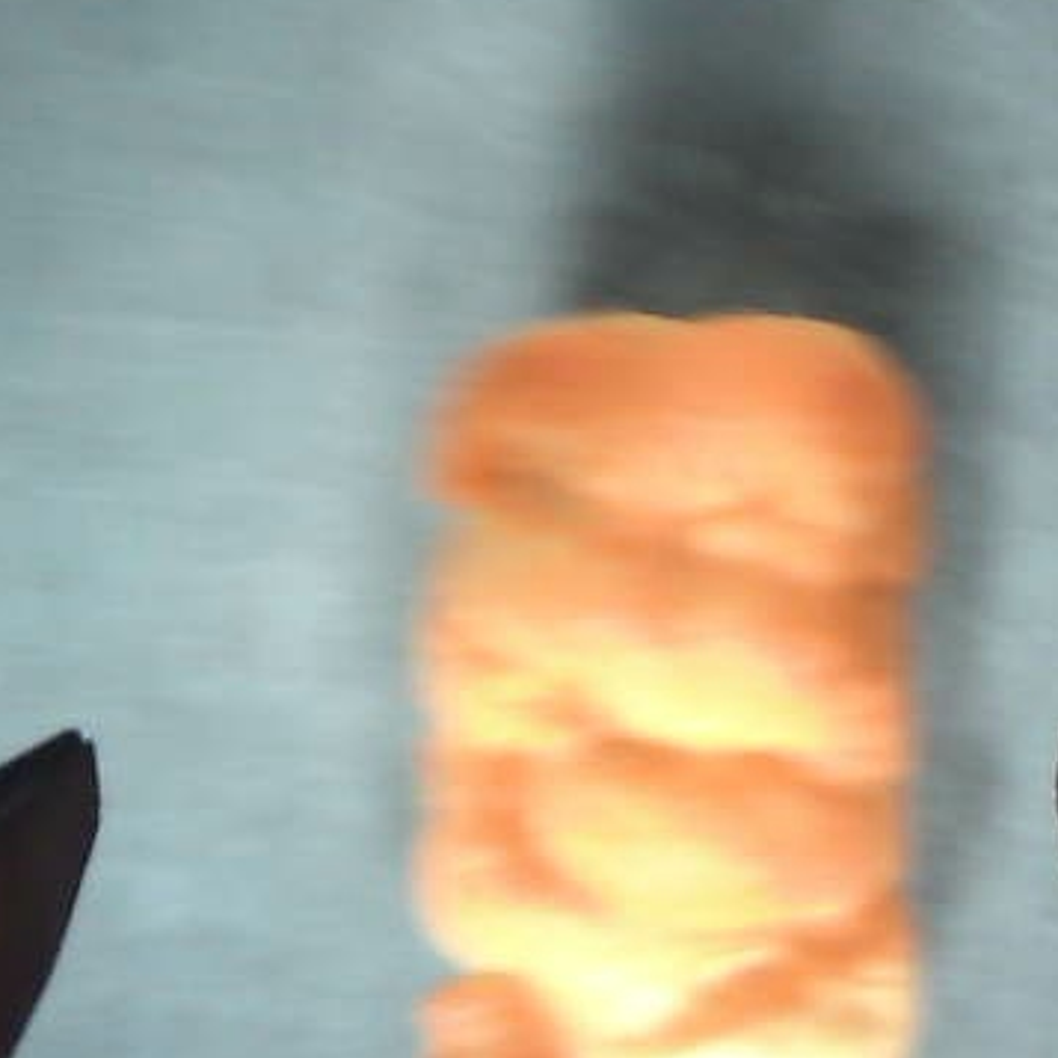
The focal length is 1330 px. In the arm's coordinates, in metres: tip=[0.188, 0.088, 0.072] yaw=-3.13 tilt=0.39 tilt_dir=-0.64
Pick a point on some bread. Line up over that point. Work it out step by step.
Bread: pixel (674, 754)
Going straight down, the gripper lands at: (621, 731)
Error right in the picture ≈ 0.006 m
Error up in the picture ≈ -0.002 m
Picture right, in the arm's axes = (cos(yaw), sin(yaw)) = (cos(-3.13), sin(-3.13)) = (-1.000, -0.012)
Picture up, in the arm's axes = (-sin(yaw), cos(yaw)) = (0.012, -1.000)
Move = error right · picture right + error up · picture up = 0.006 · (-1.000, -0.012) + (-0.002) · (0.012, -1.000) = (-0.006, 0.002) m
Goal = tip + move = (0.188, 0.088) + (-0.006, 0.002) = (0.182, 0.090) m
Distance to move = √((-0.006)² + 0.002²) = 0.006 m
Lined up before the move (within 0.02 m)? 0.006 < 0.02, so yes
